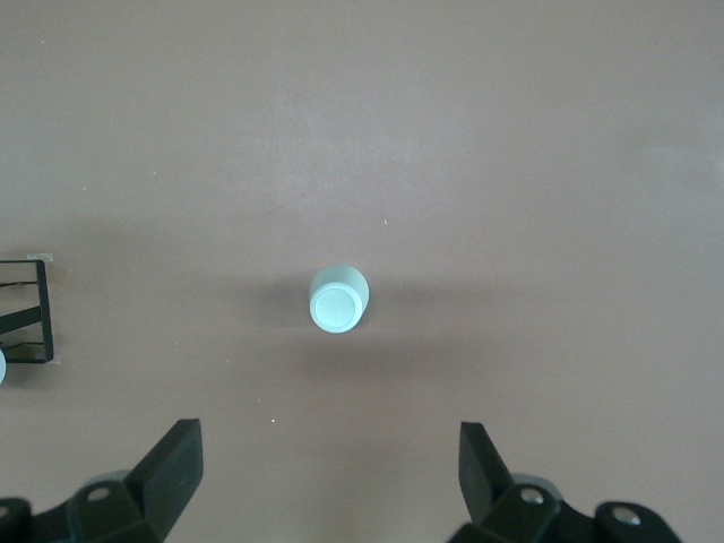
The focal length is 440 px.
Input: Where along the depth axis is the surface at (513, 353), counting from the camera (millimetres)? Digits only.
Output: 565
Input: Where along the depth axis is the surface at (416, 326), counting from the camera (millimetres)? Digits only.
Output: 558
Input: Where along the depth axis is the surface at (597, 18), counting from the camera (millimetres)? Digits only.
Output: 509
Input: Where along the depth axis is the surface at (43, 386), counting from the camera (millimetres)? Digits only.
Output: 562
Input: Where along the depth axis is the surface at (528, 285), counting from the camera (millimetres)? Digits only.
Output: 553
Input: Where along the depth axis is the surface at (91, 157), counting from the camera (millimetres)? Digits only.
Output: 523
